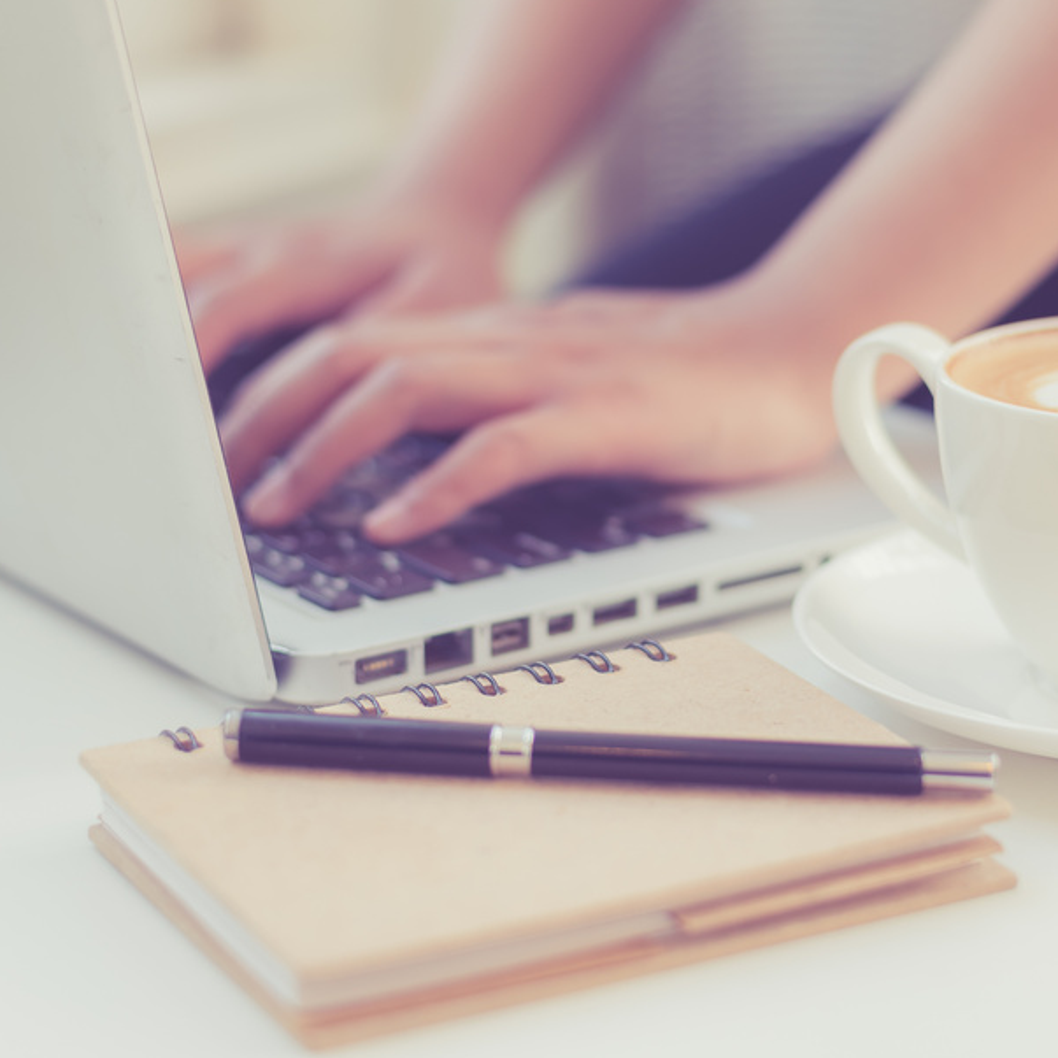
Check which of the laptop keyboard at (458, 546) and the black pen at (590, 755) is farther from the camera.
The laptop keyboard is the farther one.
How far from the camera would you say the spiral notebook at (525, 848) is?
43.3 centimetres from the camera.
How big is the black pen at (590, 755) along its longest side?
Somewhere around 13.6 centimetres.
What is the longest measurement of the spiral notebook at (525, 848)?
Somewhere around 15.0 centimetres.
